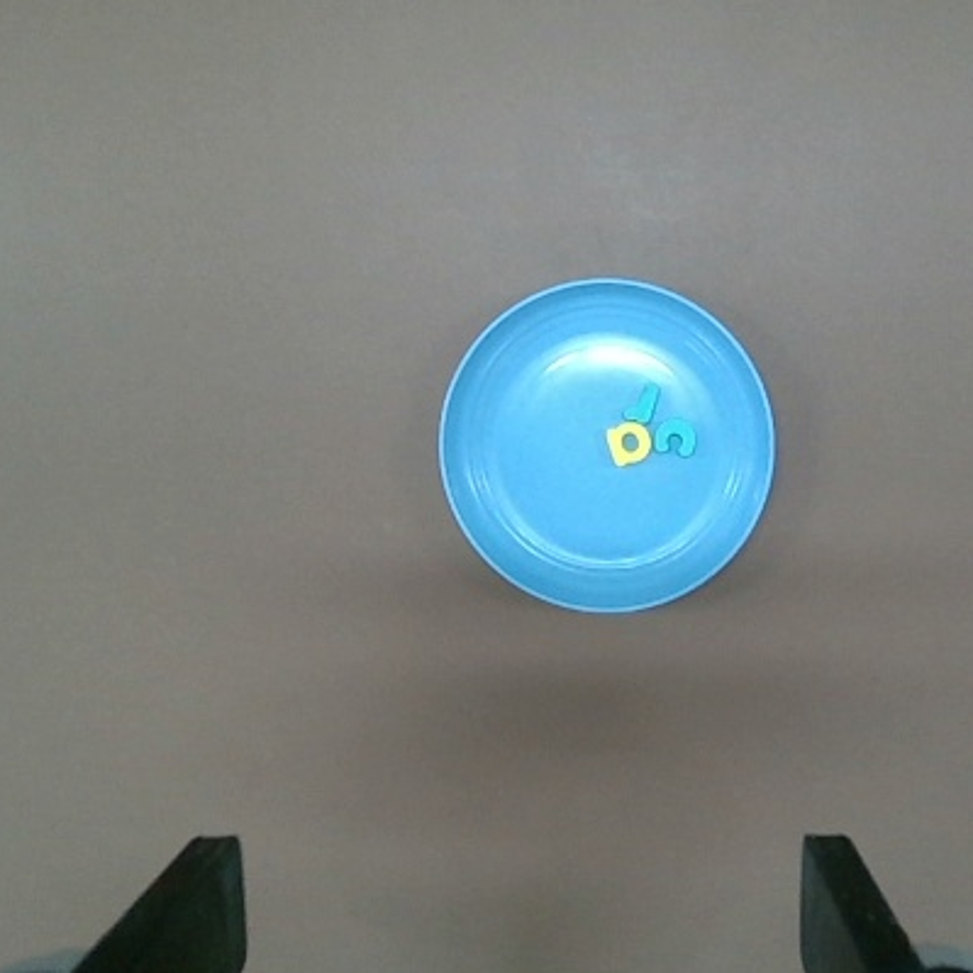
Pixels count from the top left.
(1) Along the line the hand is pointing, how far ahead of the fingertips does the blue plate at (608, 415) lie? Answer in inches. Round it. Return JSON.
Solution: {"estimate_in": 16}
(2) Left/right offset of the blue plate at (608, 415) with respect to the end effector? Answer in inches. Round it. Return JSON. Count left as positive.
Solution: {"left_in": -1}
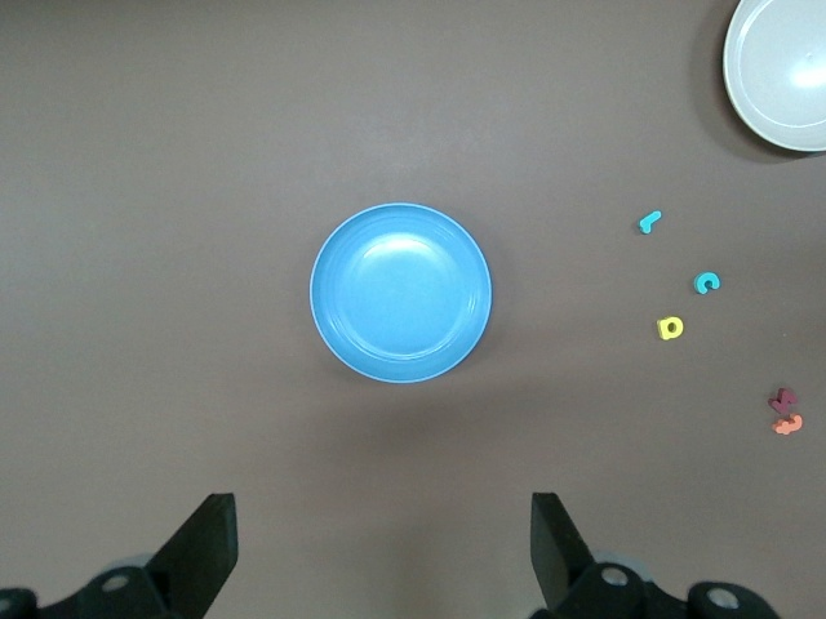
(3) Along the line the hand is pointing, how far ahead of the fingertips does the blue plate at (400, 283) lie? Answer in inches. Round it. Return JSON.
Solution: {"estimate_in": 16}
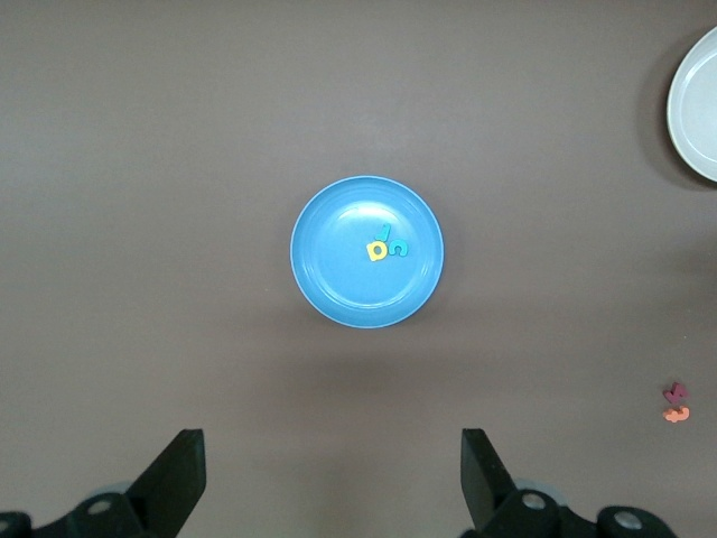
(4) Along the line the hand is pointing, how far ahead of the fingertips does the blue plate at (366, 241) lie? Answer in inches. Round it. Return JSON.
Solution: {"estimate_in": 16}
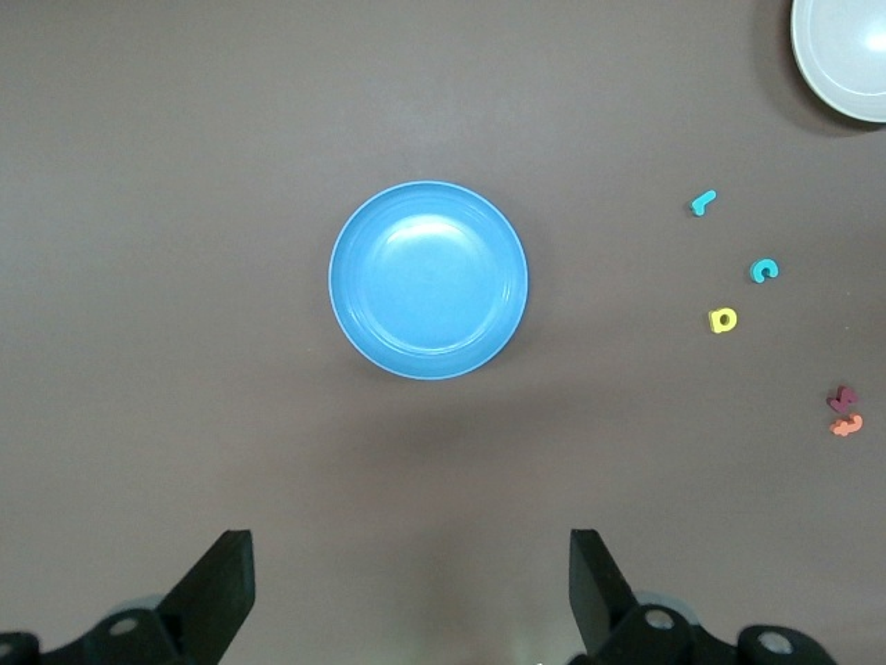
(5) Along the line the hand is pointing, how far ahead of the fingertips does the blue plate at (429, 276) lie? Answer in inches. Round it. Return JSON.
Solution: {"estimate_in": 15}
